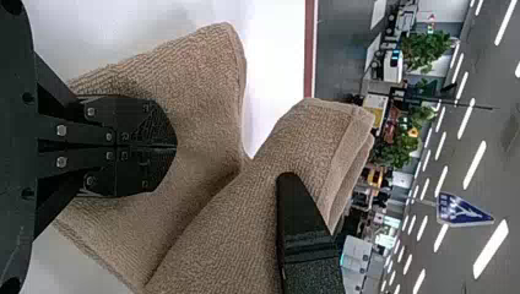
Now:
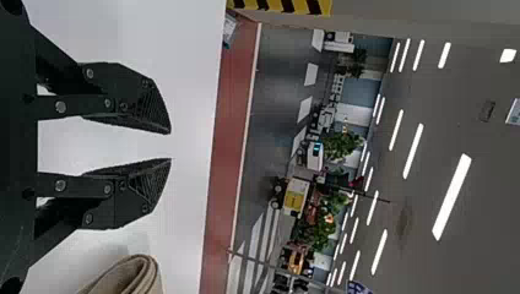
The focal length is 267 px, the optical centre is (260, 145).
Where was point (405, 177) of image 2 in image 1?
[517, 75]
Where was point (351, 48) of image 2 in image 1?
out of view
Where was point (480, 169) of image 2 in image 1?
out of view
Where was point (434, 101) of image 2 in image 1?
out of view
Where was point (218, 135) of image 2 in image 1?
hidden
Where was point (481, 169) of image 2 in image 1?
out of view
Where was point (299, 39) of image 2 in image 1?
out of view
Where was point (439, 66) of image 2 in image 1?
out of view
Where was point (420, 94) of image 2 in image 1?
out of view
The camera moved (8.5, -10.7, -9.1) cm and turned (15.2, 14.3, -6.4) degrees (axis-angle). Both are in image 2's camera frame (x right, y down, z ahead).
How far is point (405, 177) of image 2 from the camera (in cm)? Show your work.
In image 1: (517, 75)
Lens distortion: small
Without the rotation = (517, 75) rotated by (-15.2, -14.3, 6.4) degrees = (410, 173)
Disparity in x = 410 - 405 = 5 px, too small to triangulate
Depth by eye ~ 597.6 cm
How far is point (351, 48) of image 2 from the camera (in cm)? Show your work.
In image 1: out of view, so can't triangulate
Depth by eye ~ 829.0 cm
